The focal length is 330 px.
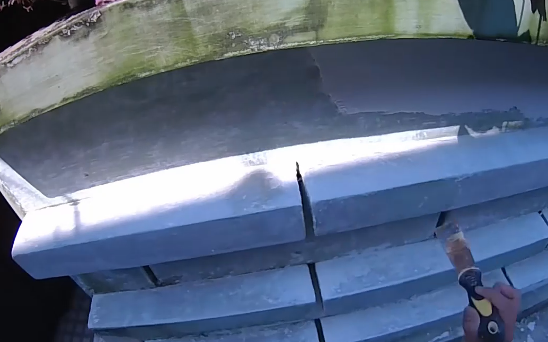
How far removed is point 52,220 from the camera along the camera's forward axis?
0.457m

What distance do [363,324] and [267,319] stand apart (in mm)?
342

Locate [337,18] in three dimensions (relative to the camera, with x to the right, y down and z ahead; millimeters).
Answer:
(50, -134, 257)

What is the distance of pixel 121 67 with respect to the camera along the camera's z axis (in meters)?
0.269

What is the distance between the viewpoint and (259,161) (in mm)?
472

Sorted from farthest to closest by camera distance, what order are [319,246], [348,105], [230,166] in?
1. [319,246]
2. [230,166]
3. [348,105]

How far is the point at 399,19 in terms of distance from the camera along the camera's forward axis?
0.257 meters

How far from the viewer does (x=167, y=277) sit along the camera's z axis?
64.2 cm

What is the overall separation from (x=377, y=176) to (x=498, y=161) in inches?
7.87

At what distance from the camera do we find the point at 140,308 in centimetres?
61.6

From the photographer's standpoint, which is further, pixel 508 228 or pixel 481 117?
pixel 508 228

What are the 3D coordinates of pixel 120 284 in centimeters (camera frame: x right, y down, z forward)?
(-35.0, 24.1, 63.9)

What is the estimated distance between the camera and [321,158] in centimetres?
47.0

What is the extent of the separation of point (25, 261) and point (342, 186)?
0.546 meters

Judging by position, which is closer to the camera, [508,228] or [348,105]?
[348,105]

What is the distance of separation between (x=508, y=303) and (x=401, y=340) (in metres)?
0.843

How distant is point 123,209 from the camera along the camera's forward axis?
17.97 inches

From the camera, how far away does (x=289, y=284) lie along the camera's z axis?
62.5 cm

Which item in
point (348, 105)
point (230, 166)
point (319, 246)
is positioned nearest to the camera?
point (348, 105)

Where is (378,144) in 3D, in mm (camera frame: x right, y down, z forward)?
(155, -41, 468)

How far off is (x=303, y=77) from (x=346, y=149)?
0.436 ft

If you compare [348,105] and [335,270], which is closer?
[348,105]

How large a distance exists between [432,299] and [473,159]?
0.571 meters
